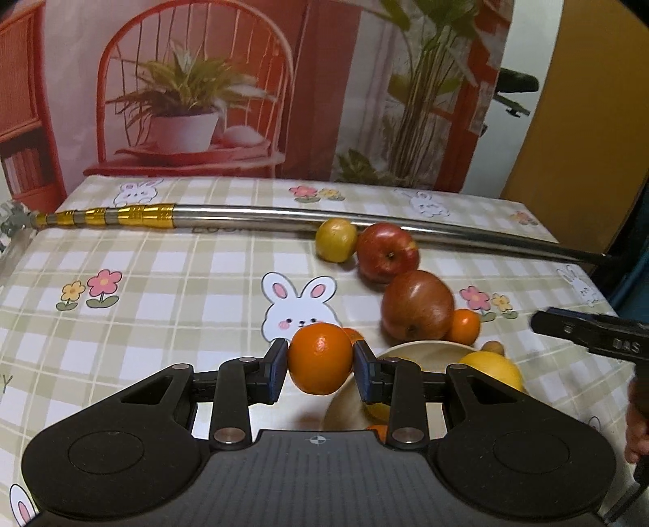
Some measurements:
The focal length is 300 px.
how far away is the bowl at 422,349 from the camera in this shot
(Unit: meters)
The bowl at 422,349 sits about 0.227 m away.
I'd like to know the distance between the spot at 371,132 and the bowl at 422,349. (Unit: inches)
roughly 22.4 in
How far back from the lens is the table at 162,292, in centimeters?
I'd say 26.4 cm.
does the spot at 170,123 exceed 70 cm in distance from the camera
no
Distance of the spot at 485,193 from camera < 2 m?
yes
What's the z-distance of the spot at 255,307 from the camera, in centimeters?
The depth is 26.9 cm.
